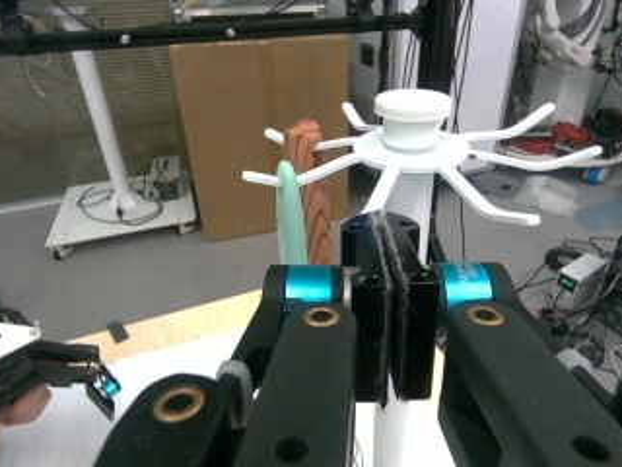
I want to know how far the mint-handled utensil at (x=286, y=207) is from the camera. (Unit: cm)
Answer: 13.2 centimetres
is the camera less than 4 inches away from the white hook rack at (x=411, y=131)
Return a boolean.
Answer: False
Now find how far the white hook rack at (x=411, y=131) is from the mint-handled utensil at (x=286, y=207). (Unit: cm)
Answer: 4.5 centimetres
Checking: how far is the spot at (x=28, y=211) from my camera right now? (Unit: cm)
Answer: 239.9 centimetres
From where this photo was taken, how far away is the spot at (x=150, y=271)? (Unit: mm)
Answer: 1864 millimetres
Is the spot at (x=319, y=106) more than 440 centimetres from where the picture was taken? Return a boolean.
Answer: False
